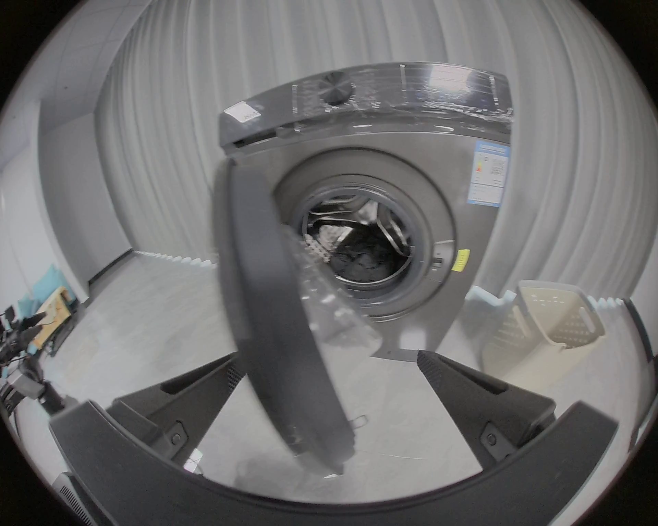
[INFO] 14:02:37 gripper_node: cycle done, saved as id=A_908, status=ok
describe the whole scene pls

A grey front-loading washer stands open in front of pale pleated curtains, with dark items and something checkered in its drum. A cream basket with holes sits to the right on a light floor, and some dark equipment and a blue item are at the far left. The black gripper's jaws fill the bottom of the fisheye view.

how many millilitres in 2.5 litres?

2500 mL

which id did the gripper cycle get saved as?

A_908

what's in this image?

A fisheye view from a gripper facing a grey front-loading washing machine with its door open and dark items inside.

From where this photo was taken, how far away is the drum at (363, 257)?

roughly 22.5 inches

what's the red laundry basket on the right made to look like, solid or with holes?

It's cream, not red, and has holes.

